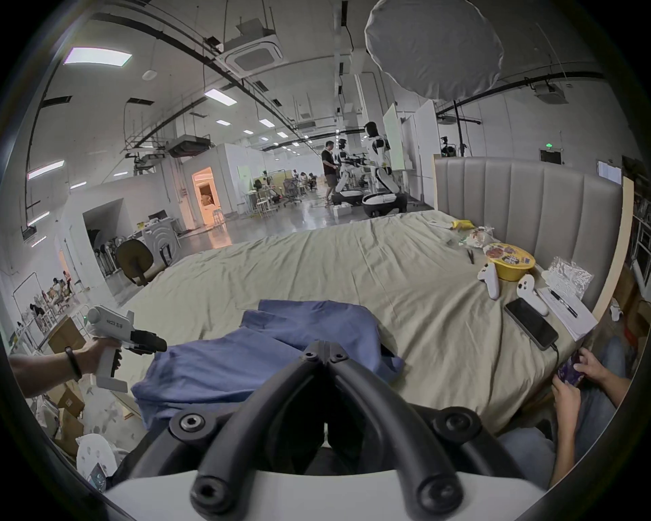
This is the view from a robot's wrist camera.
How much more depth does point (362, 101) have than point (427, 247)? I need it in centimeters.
400
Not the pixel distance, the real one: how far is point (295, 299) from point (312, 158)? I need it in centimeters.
754
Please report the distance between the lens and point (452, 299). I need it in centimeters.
41
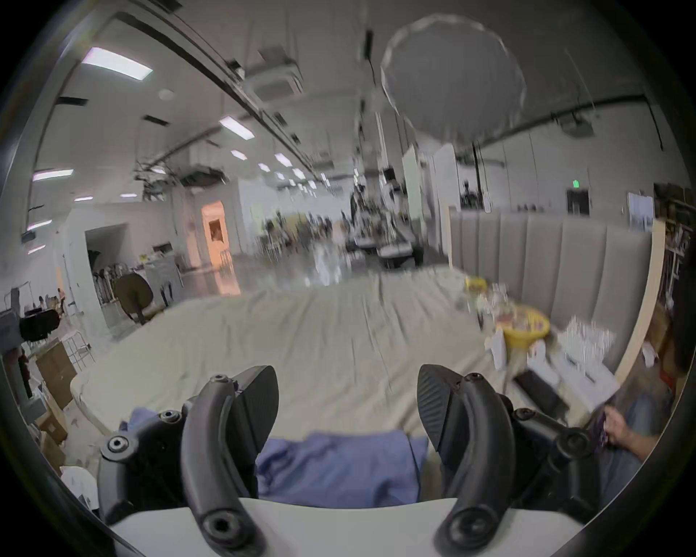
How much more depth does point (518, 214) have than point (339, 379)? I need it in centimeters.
10
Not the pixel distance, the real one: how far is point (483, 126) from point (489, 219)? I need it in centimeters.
67
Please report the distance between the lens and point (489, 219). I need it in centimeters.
76
